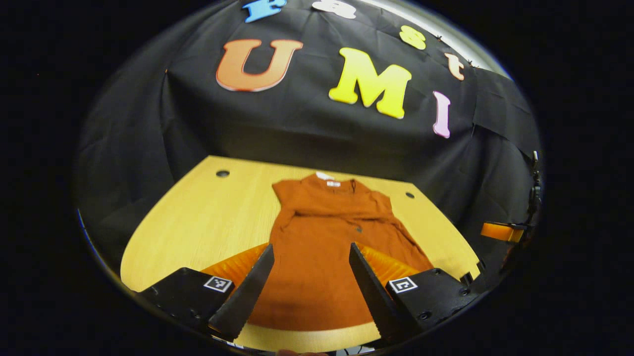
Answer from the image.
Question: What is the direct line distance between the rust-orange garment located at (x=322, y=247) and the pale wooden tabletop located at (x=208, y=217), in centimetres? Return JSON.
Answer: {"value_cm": 29.1}

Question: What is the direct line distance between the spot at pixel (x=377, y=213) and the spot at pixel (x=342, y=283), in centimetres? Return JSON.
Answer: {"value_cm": 27.9}

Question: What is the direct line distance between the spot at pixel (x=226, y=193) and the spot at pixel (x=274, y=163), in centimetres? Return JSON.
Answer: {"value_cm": 28.1}

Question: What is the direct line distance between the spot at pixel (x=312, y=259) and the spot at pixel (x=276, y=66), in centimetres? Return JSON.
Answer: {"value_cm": 67.4}

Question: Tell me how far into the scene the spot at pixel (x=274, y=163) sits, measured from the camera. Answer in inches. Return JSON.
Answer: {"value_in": 25.9}

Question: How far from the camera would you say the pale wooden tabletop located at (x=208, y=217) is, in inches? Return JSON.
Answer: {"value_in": 12.7}

